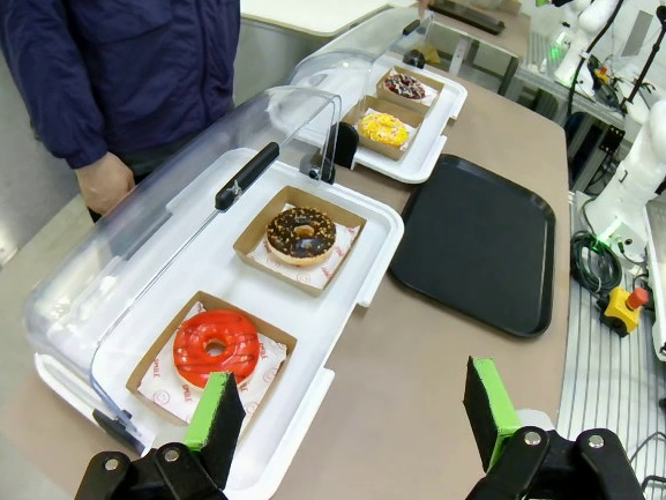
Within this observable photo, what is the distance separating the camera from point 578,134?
187.2cm

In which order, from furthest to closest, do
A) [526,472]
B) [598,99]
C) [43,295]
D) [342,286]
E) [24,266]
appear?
1. [598,99]
2. [24,266]
3. [342,286]
4. [43,295]
5. [526,472]

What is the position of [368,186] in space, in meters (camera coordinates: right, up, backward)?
(0.059, 0.104, -0.681)

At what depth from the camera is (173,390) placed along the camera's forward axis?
1.332 feet

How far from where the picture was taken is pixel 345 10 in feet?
4.013

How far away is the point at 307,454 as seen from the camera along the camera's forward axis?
399 mm

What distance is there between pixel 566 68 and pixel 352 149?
1.288 meters

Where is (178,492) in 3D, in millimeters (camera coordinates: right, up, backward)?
(-36, -56, -81)

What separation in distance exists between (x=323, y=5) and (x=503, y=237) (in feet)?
3.417

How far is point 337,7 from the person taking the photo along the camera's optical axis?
1242 mm

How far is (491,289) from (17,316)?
5.090 ft

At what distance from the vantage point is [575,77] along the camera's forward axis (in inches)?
49.39

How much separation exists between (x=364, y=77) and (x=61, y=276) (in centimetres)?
52.7

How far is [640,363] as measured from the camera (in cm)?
71.3

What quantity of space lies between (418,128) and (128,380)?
2.253 feet

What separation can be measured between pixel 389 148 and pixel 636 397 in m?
0.708

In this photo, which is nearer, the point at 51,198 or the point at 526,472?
the point at 526,472

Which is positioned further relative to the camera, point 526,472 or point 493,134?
point 493,134

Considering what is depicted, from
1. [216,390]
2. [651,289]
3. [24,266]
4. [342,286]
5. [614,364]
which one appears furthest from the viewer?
[24,266]

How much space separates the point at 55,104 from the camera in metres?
0.437

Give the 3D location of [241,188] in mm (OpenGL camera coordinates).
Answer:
(-77, 51, -344)

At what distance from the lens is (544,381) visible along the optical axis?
488 millimetres

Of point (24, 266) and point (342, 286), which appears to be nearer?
point (342, 286)
